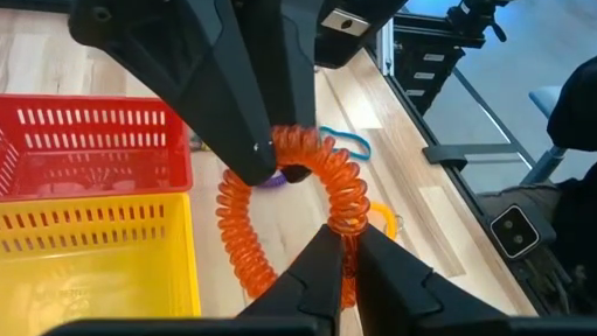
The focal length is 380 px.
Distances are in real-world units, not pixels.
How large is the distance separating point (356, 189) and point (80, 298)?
0.871ft

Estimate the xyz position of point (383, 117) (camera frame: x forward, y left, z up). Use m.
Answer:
(0.515, -0.117, 0.069)

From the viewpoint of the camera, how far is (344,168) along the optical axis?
97 millimetres

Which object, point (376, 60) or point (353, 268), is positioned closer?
point (353, 268)

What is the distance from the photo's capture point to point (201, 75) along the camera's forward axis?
4.16 inches

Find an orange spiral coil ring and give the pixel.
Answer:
(290, 195)

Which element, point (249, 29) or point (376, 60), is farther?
point (376, 60)

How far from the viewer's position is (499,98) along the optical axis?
2380mm

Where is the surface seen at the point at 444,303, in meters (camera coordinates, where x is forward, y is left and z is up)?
(0.060, -0.024, -0.022)

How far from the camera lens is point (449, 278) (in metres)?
0.36

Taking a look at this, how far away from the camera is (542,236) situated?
0.35 meters

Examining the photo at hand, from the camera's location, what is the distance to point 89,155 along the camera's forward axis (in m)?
0.36

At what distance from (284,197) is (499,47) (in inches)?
124.99

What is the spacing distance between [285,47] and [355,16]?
75 mm

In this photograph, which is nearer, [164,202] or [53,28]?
[164,202]

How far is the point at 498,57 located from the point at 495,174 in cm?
139.9

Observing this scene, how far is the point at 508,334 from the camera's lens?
35 millimetres

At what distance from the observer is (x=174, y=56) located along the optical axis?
11.5cm
